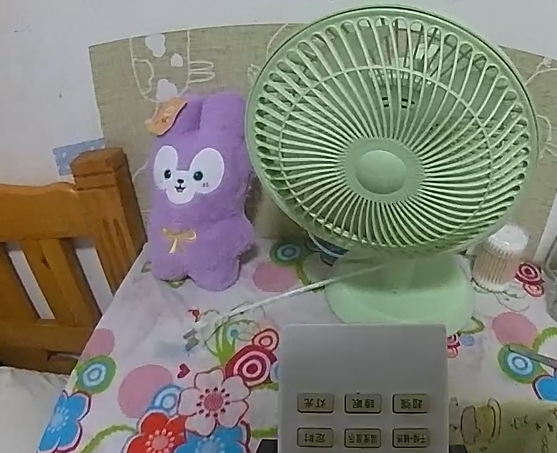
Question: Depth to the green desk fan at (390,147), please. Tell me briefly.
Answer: Around 281 mm.

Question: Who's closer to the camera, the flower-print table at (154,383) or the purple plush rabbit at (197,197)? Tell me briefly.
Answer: The flower-print table.

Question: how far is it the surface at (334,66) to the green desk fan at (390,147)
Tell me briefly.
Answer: Somewhere around 65 mm.

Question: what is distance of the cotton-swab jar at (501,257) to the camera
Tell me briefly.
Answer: Estimated at 464 mm.

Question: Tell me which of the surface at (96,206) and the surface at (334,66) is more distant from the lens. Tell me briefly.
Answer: Probably the surface at (96,206).

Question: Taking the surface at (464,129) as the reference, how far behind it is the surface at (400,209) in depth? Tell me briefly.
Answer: Depth difference is 51 mm.

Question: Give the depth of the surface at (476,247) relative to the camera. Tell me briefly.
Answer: 519 mm, roughly.

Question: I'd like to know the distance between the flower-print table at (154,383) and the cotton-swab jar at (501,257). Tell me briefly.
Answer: Close to 409 mm.

